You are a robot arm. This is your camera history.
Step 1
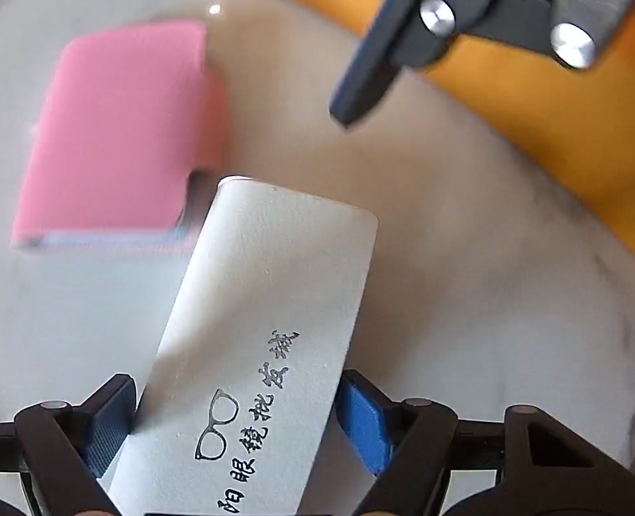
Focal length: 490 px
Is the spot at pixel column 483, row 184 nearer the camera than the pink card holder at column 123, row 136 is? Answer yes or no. No
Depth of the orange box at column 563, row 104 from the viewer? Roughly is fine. 7 inches
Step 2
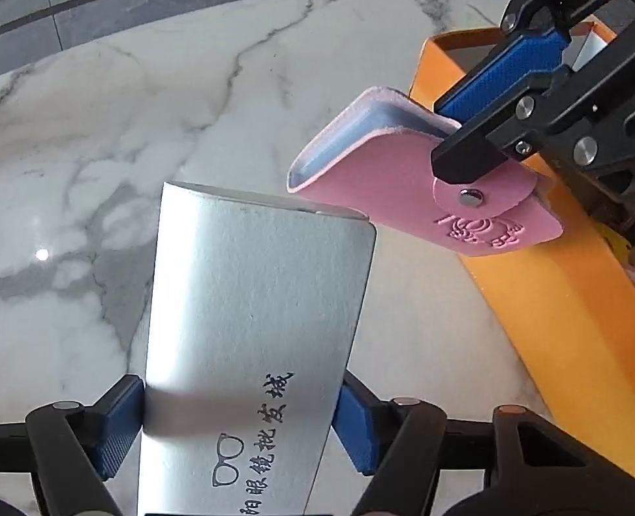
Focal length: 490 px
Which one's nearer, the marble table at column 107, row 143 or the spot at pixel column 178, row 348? The spot at pixel column 178, row 348
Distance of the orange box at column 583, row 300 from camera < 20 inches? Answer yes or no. Yes
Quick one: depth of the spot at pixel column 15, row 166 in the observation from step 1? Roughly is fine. 7 inches
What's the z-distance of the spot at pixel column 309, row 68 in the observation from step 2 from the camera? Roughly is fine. 16 inches
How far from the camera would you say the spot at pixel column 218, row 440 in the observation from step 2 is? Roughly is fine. 5 inches
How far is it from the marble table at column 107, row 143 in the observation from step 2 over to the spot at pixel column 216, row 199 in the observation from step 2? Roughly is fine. 11 inches
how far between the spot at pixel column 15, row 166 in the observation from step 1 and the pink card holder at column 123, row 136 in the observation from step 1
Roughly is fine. 2 inches
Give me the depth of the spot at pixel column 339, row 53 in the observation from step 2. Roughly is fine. 17 inches
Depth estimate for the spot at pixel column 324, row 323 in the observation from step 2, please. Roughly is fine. 5 inches
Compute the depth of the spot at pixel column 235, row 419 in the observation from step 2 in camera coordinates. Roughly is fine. 5 inches
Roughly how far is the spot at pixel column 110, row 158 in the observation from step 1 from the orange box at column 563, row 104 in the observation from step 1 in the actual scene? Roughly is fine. 7 inches
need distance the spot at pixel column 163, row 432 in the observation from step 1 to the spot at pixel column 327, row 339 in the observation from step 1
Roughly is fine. 2 inches
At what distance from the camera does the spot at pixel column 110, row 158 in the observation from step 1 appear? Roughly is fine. 6 inches
